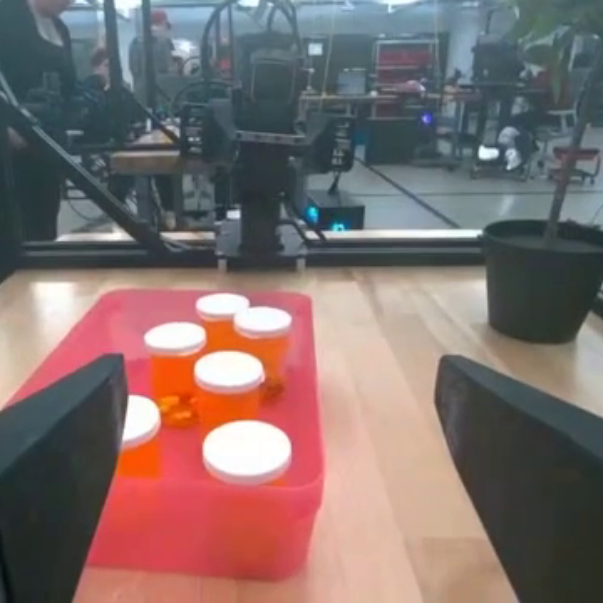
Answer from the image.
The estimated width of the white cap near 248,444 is 2 inches.
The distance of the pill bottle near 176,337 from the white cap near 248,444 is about 5 inches.
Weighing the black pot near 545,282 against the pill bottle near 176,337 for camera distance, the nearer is the pill bottle.
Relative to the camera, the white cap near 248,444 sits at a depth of 11 inches.
